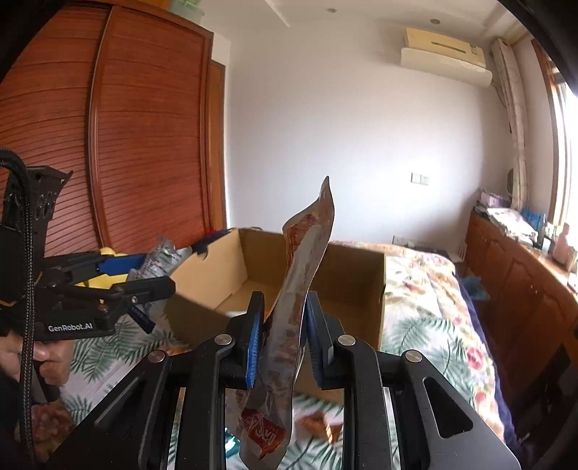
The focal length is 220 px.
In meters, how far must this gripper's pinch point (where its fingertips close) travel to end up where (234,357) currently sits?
0.06

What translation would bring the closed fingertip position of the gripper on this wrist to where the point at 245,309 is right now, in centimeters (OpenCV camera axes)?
(-7.4, 9.8, 27.8)

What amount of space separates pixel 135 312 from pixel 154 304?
21 millimetres

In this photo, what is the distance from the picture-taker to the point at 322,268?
1.377 ft

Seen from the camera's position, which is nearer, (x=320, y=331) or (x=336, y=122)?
(x=320, y=331)

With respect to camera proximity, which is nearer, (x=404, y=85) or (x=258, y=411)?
(x=258, y=411)

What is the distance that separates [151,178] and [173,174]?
0.499 feet

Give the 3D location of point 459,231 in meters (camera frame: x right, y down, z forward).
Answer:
(1.666, -0.070, 1.624)

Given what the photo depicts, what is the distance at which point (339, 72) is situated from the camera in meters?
1.53

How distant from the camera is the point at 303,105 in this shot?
176.5 cm

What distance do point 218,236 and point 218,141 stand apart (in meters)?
1.25

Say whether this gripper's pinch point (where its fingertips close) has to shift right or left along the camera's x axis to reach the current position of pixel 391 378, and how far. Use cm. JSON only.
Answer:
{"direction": "right", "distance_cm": 3.7}

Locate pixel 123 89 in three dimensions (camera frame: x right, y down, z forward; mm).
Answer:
(-674, -630, 587)

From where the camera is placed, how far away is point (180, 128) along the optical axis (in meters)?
0.98

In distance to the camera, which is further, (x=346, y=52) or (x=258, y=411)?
(x=346, y=52)

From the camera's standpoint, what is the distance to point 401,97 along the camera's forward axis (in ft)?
4.70

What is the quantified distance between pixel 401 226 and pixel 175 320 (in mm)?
2012

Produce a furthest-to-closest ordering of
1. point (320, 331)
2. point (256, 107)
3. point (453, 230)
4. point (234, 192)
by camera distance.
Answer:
1. point (234, 192)
2. point (256, 107)
3. point (453, 230)
4. point (320, 331)

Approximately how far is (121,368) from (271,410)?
1.080 ft

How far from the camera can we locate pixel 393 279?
0.97 meters

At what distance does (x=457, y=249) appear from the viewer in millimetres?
1684

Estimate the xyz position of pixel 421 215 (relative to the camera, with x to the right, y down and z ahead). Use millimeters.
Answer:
(1251, -218, 1739)

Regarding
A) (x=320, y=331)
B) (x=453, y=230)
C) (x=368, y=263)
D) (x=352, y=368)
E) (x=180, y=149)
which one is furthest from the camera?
(x=453, y=230)

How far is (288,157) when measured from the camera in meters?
2.00

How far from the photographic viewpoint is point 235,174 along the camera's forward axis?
2268mm

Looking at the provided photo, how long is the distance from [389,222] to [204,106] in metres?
1.76

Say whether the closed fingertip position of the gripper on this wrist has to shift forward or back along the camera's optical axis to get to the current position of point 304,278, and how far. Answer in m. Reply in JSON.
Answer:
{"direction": "back", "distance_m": 0.025}
